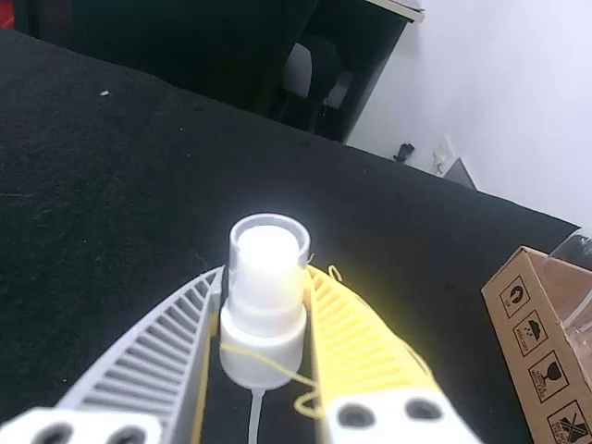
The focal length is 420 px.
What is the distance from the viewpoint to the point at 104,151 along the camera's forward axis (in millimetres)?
309

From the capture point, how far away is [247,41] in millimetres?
625

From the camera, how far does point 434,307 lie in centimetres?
29.9

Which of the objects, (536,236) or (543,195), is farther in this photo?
(543,195)

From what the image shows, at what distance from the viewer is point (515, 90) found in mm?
1155

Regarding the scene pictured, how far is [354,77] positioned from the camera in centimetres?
154.9

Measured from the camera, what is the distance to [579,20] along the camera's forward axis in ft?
3.18

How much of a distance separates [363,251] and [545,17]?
111.6cm

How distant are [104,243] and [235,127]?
0.19 m

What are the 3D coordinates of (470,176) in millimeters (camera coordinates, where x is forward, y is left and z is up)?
(1305, -575, 121)

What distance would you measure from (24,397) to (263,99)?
61.7cm

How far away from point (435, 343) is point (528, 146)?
3.246 ft

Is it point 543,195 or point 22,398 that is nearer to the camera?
point 22,398

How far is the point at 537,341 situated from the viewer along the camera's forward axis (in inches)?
10.18

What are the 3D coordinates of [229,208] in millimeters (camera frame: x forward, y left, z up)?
(306, 40, 5)

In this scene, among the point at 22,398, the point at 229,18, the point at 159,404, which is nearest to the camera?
the point at 159,404

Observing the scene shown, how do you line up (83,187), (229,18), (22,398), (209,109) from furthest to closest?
(229,18), (209,109), (83,187), (22,398)

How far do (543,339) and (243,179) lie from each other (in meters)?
0.23

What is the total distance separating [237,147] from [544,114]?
972 mm

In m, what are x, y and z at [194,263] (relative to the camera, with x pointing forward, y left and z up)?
(0.258, 0.055, -0.029)

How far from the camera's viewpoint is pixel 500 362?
281 millimetres

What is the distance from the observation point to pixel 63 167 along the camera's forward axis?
0.929 feet
